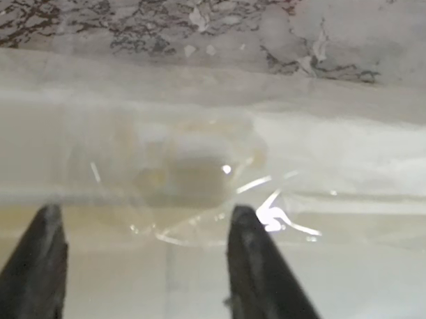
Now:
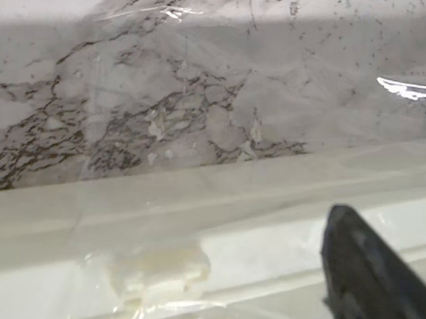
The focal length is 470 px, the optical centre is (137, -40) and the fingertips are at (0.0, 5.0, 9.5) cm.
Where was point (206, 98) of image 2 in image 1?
out of view
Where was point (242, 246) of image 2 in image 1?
[311, 145]
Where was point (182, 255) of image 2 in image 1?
[228, 130]
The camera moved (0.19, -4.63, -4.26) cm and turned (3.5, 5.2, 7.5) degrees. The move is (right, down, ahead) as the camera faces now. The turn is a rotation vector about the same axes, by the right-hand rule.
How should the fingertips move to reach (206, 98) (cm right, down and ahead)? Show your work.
Match in image 1: out of view, so can't triangulate
Estimated depth ≈ 23.6 cm
Right of the camera ≈ 3.4 cm
Down from the camera ≈ 6.5 cm
Offset = (right, down, depth) − fingertips = (3.4, 6.5, 23.6) − (0.0, 5.0, 9.5) = (3.4, 1.5, 14.1) cm
Between the fingers? no
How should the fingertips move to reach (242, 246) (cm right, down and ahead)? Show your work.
Match in image 1: (311, 145)
Lens distortion: small, but non-square pixels can throw off triangulation
Estimated depth ≈ 15.9 cm
Right of the camera ≈ 3.5 cm
Down from the camera ≈ 9.1 cm
Offset = (right, down, depth) − fingertips = (3.5, 9.1, 15.9) − (0.0, 5.0, 9.5) = (3.5, 4.1, 6.4) cm
Between the fingers? no
